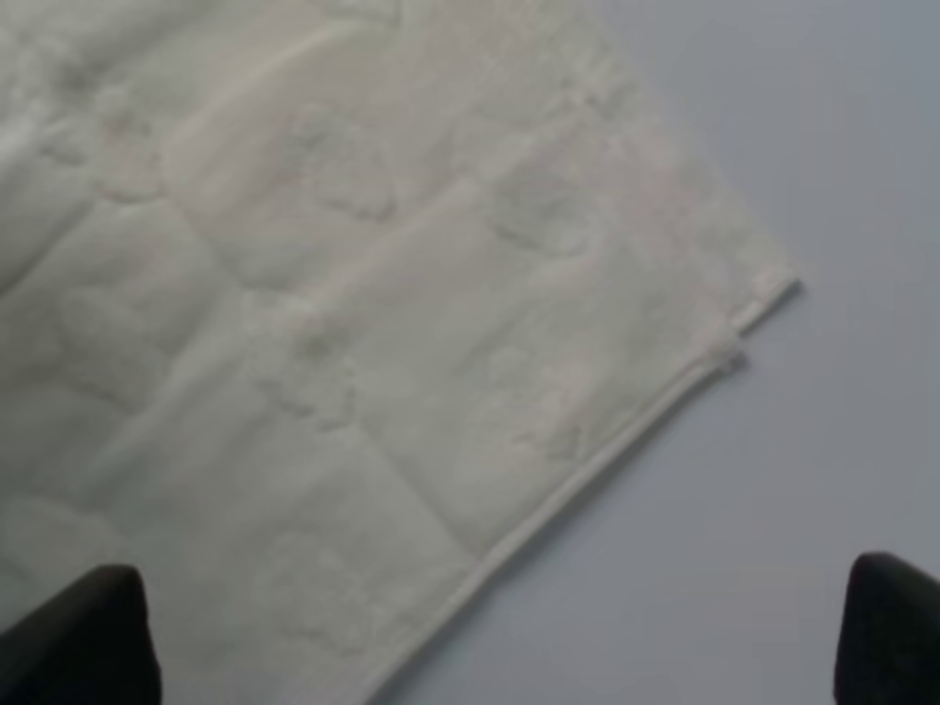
remaining fingertip advance to the white towel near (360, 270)? (Unit: centimeters) Round it. Digits only.
Answer:
16
teleop check: sideways distance from claw to the white towel? (Unit: centimeters) Round it.
Answer:
3 left
